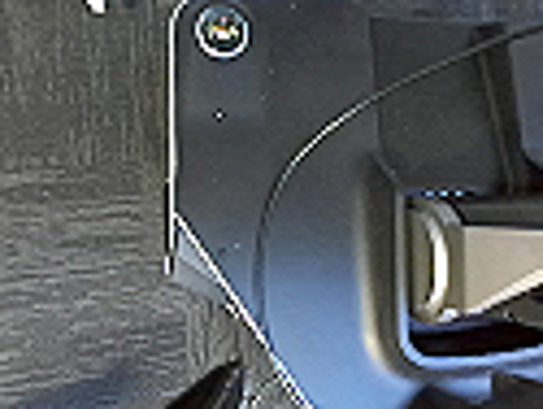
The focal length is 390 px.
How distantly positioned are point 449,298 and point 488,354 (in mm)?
129

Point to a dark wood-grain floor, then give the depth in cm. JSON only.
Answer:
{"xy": [41, 219], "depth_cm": 67.2}

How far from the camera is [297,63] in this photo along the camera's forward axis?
1.436 feet

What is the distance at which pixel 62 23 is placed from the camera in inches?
26.35

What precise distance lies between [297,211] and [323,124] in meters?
0.102

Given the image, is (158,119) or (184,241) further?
(158,119)

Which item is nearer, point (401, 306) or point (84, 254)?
point (401, 306)

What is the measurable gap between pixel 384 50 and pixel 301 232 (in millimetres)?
275

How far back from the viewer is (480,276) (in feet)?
0.982

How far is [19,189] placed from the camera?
26.26 inches

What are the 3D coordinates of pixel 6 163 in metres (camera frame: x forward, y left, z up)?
(0.664, 0.433, 0.067)

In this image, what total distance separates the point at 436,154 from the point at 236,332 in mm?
473

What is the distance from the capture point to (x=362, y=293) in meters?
0.402

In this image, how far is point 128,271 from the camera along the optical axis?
69.4 cm

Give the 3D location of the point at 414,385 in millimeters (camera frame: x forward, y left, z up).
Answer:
(399, -152, -192)

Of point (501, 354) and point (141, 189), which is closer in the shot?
point (501, 354)

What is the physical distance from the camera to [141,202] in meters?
0.695

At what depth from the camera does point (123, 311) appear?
69.4cm
